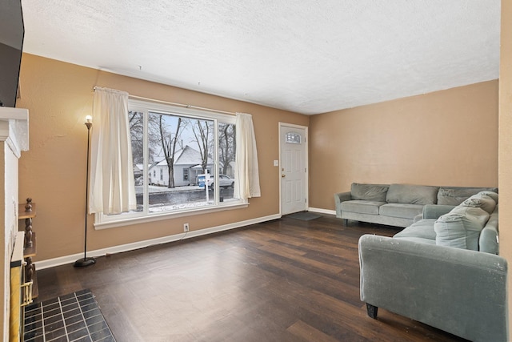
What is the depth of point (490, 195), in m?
2.717
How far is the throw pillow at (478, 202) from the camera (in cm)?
217.6
